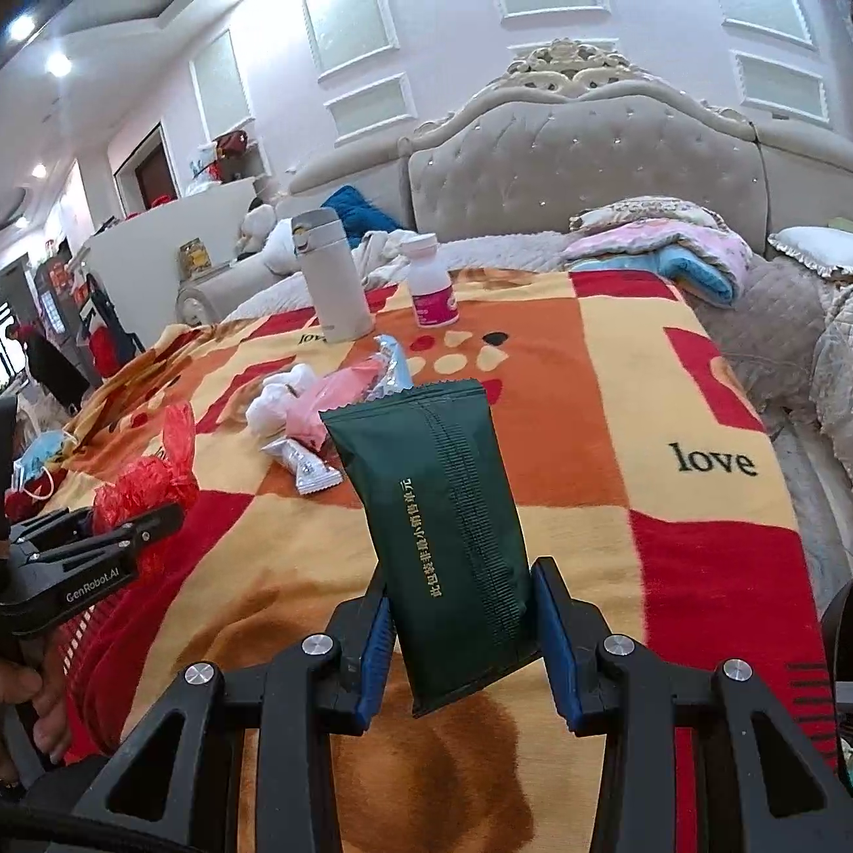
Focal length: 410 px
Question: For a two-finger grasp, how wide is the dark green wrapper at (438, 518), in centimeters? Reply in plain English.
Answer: The dark green wrapper at (438, 518) measures 4.0 cm across.

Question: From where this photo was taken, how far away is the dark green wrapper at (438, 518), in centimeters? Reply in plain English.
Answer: Measured from the camera, the dark green wrapper at (438, 518) is 10.4 cm away.

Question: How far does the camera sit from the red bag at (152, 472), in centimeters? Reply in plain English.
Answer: The range from the camera to the red bag at (152, 472) is 20.4 cm.

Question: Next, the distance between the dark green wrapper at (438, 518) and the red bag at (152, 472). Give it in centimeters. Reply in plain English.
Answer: The real-world distance between the dark green wrapper at (438, 518) and the red bag at (152, 472) is approximately 21.4 cm.

